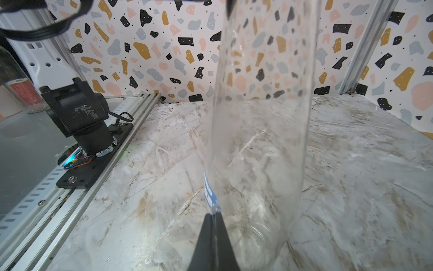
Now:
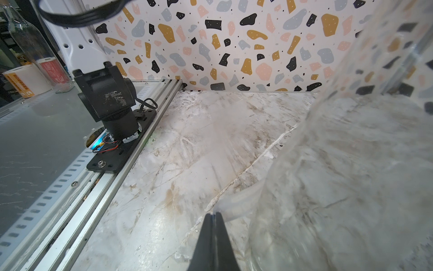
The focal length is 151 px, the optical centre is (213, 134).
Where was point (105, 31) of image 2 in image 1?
[81, 51]
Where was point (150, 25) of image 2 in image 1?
[125, 43]
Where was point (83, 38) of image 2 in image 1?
[50, 56]
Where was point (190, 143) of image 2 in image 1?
[166, 152]
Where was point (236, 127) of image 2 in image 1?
[211, 134]
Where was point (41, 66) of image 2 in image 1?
[11, 88]
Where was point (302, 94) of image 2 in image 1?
[269, 100]
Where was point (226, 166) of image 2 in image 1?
[199, 170]
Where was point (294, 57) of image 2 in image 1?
[261, 69]
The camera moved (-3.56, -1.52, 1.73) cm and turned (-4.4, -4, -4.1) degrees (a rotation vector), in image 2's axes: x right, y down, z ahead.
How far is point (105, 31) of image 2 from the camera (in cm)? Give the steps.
Match in image 1: (81, 51)
Lens distortion: small, but non-square pixels can throw off triangulation
Estimated depth ≈ 53.1 cm
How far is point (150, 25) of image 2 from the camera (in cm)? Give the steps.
Match in image 1: (125, 43)
Lens distortion: small, but non-square pixels can throw off triangulation
Estimated depth ≈ 50.2 cm
